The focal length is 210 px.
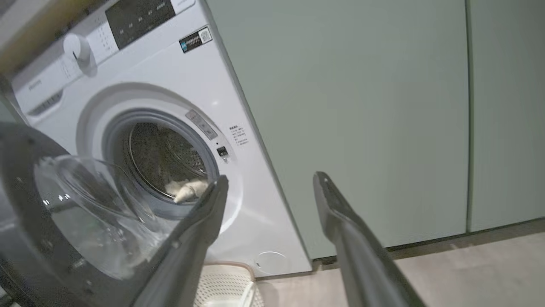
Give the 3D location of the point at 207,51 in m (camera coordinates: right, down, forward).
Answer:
(-0.124, -0.196, 0.401)

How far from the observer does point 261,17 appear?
365 millimetres

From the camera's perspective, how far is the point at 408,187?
0.472 metres

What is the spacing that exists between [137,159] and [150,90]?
0.944ft

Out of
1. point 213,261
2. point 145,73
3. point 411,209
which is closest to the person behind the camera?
point 145,73

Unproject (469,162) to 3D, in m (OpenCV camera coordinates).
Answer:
(0.431, 0.022, 0.435)

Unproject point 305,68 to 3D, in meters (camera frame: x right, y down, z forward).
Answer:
(0.066, -0.157, 0.390)

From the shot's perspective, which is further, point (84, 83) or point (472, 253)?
point (472, 253)

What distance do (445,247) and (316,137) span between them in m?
0.531

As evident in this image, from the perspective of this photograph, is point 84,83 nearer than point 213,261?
Yes

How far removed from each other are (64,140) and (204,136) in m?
0.388

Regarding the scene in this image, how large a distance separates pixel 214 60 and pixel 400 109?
1.238 feet

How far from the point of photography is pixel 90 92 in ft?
1.543

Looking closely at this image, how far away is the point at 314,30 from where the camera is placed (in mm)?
364

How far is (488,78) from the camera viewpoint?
36.5 centimetres

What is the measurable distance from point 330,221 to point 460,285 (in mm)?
670

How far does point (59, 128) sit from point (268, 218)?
594 millimetres

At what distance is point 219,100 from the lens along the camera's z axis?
0.431m

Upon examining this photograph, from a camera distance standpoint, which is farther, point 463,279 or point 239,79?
point 463,279

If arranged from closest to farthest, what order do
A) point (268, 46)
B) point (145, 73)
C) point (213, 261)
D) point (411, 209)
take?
point (268, 46) < point (145, 73) < point (411, 209) < point (213, 261)

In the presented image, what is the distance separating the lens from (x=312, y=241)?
1.869 ft

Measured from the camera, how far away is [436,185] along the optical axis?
1.522 ft

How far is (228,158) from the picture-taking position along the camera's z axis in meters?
0.505
